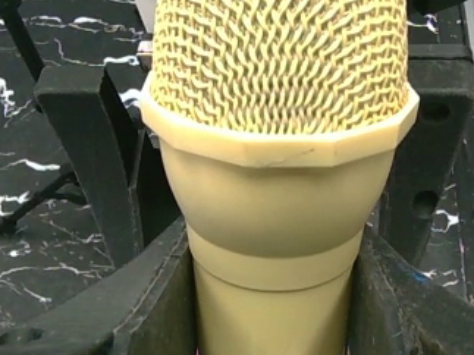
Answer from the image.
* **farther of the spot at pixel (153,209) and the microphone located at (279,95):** the spot at pixel (153,209)
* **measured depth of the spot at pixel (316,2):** 0.084 metres
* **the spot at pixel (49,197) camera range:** 0.526 metres
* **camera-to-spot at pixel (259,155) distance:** 0.087 metres
